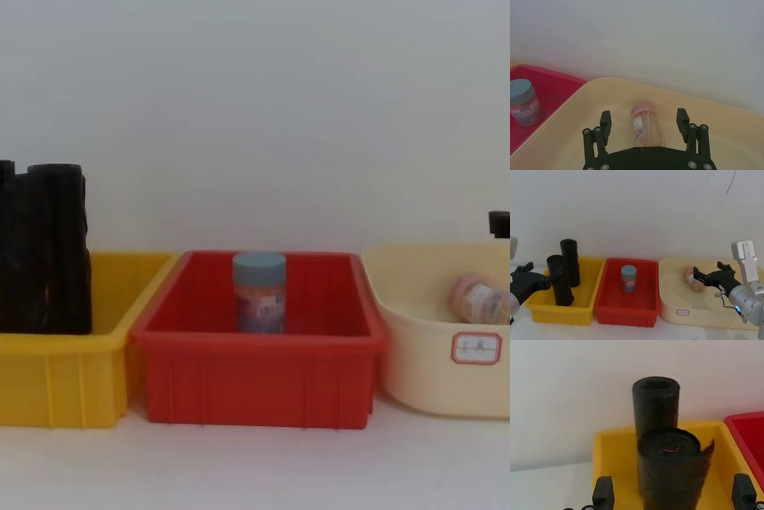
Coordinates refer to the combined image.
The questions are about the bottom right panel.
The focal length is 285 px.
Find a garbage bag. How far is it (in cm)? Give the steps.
Location: (672, 482)
Endpoints: (640, 486), (702, 486)
Span in the image = 702 - 640 = 62 px
Real span: about 4.9 cm
Distance from the camera = focal length * real span / span in the image = 285 * 4.9 / 62 = 22.5 cm
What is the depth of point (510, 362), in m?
0.337
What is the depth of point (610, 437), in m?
0.382
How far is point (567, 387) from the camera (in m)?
0.374
